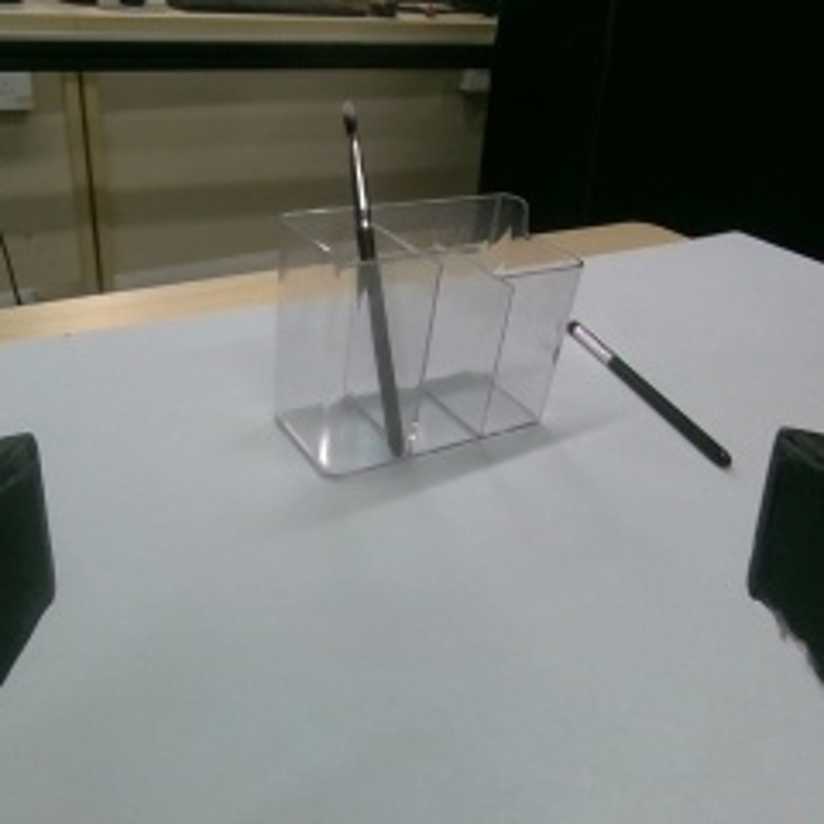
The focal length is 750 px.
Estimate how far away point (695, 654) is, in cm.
25.6
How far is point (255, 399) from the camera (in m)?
0.38
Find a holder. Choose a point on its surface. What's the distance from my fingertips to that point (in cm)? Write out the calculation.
Where the fingertips would meet: at (391, 461), depth ≈ 11.4 cm
Holder: at (478, 283), depth ≈ 30.5 cm
Forward = object depth - fingertip depth = 30.5 - 11.4 = 19.1 cm
Right of the fingertips ≈ 5.2 cm
Down from the fingertips ≈ -6.0 cm
Distance = √(forward² + right² + down²) = √(19.1² + 5.2² + (-6.0)²) = 20.7 cm
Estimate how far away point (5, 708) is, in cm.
21.9
